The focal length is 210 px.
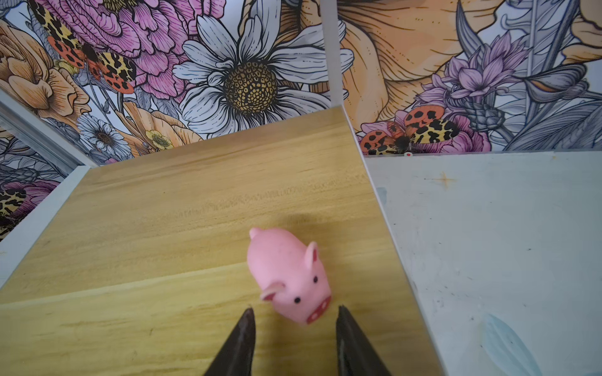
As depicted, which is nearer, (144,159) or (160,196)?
(160,196)

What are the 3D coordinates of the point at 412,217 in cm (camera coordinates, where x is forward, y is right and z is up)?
(29.9, 16.6, -2.5)

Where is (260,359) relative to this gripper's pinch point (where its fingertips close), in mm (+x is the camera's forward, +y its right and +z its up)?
(5, -15, -20)

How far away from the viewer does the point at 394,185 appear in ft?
1.101

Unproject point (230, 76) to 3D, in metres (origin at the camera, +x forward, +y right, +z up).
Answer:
(0.347, -0.106, 0.189)

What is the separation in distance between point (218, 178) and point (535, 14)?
1.208ft

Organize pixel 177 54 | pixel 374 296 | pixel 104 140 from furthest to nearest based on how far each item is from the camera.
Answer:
pixel 104 140
pixel 177 54
pixel 374 296

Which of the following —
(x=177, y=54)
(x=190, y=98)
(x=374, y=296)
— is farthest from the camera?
(x=190, y=98)

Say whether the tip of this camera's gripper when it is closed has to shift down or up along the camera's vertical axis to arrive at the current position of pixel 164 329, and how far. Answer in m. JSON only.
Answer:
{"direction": "down", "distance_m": 0.018}

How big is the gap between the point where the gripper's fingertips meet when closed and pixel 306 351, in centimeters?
1.7

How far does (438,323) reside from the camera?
225 mm

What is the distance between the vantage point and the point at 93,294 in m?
0.142

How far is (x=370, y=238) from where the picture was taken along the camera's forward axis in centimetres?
12.1

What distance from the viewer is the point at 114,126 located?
496mm

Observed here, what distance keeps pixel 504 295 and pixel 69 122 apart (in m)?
0.877

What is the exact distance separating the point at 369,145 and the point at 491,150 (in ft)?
0.640

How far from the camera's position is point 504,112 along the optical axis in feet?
1.006

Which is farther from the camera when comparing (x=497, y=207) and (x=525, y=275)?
(x=497, y=207)

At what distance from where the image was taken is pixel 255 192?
0.163 metres

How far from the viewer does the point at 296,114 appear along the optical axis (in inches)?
14.78

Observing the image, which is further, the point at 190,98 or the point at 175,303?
the point at 190,98

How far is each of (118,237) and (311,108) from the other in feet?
1.016

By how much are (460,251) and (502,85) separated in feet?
0.709

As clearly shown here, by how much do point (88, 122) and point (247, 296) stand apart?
64.5 centimetres

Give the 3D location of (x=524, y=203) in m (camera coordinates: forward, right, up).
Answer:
(0.277, 0.302, -0.005)

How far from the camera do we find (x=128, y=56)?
0.357 meters

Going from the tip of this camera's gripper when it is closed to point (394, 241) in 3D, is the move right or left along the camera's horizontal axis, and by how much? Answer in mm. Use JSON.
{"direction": "right", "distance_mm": 57}
